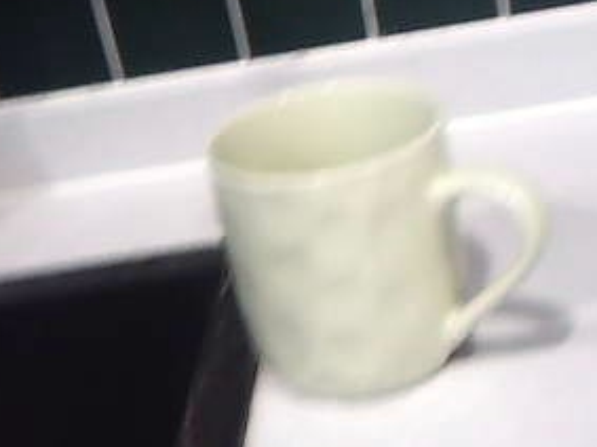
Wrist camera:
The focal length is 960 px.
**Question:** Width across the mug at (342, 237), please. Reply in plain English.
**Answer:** The real-world width of the mug at (342, 237) is close to 0.119 m.

